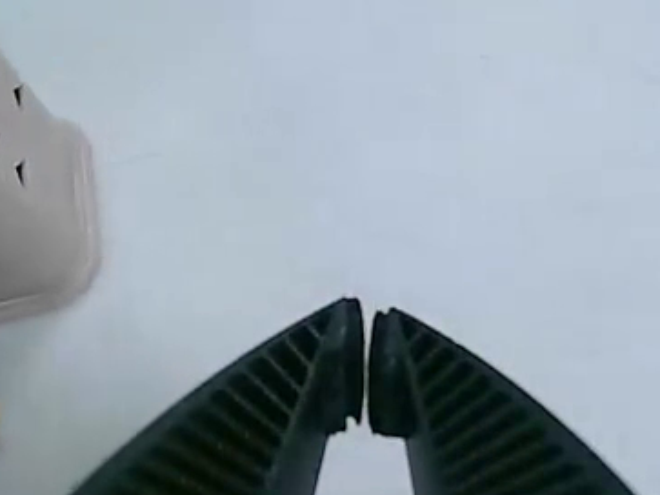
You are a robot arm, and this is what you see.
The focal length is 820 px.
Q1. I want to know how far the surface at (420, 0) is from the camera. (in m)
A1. The depth is 0.309 meters.

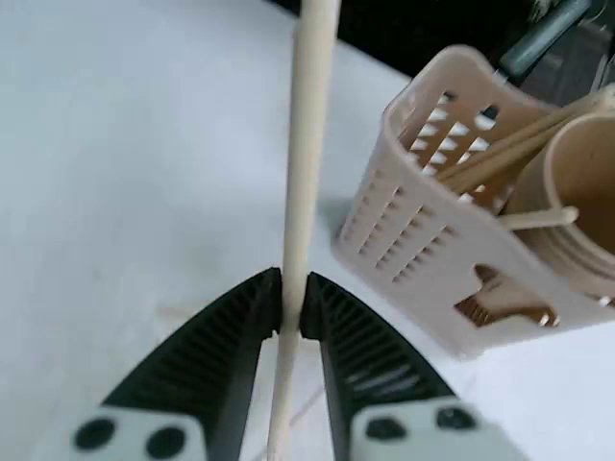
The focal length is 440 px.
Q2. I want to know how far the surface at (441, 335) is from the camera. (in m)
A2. The depth is 0.339 meters.

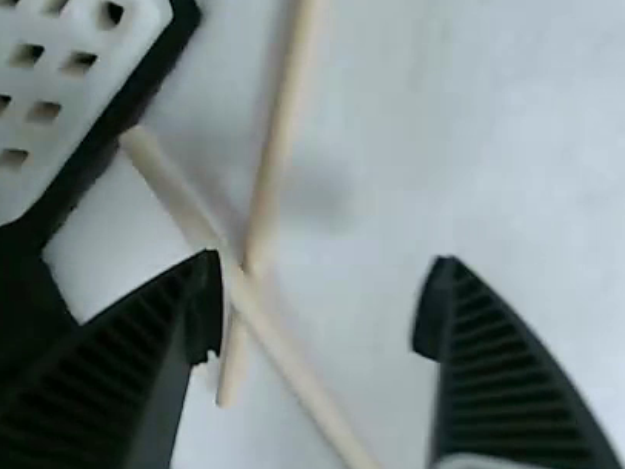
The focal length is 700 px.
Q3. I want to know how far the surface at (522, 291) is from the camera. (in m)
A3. The depth is 0.163 meters.

